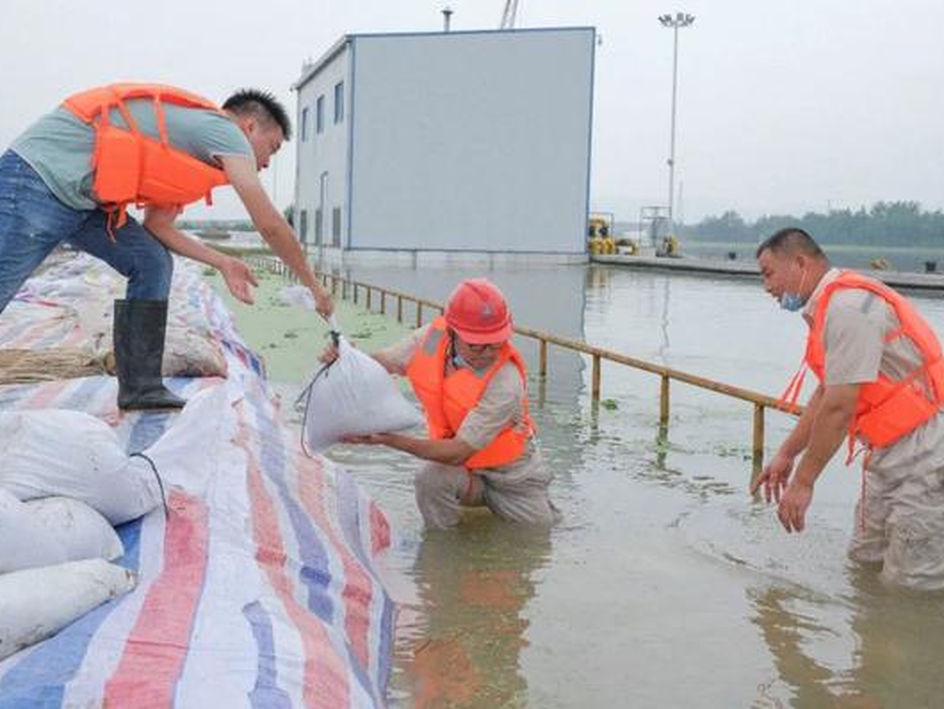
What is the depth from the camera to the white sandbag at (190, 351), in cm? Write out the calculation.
Edges: (162, 362), (226, 362)
Actual size across the line of sight ≈ 31.8 cm
Size in pixels = 226 - 162 = 64 px
Focal length ≈ 1120 px
Distance = focal length × actual size / size in pixels = 1120 × 31.8 / 64 = 556.5 cm
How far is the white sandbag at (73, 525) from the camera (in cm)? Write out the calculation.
Edges: (23, 502), (123, 554)
Actual size across the line of sight ≈ 27.6 cm
Size in pixels = √((123 - 23)² + (554 - 502)²) = 113 px
Distance = focal length × actual size / size in pixels = 1120 × 27.6 / 113 = 273.6 cm
